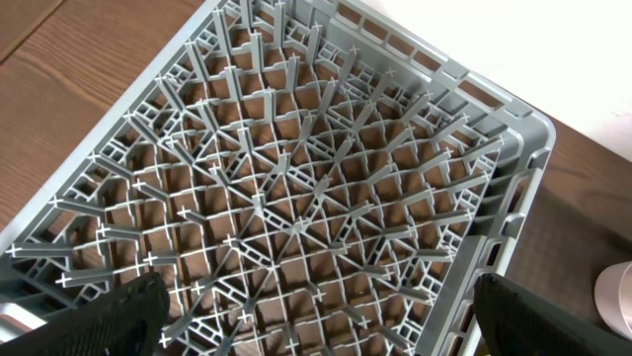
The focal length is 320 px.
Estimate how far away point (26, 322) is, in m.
0.327
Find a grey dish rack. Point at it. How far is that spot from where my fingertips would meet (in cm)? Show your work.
Where the fingertips would meet: pixel (314, 292), depth ≈ 9.5 cm
Grey dish rack: pixel (303, 172), depth ≈ 43.5 cm
Forward = object depth - fingertip depth = 43.5 - 9.5 = 34.0 cm
Right of the fingertips ≈ -1.9 cm
Down from the fingertips ≈ -4.2 cm
Straight-line distance = sqrt(forward^2 + right^2 + down^2) = sqrt(34.0^2 + (-1.9)^2 + (-4.2)^2) = 34.3 cm
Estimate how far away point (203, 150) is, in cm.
42.2
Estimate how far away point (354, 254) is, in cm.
41.8
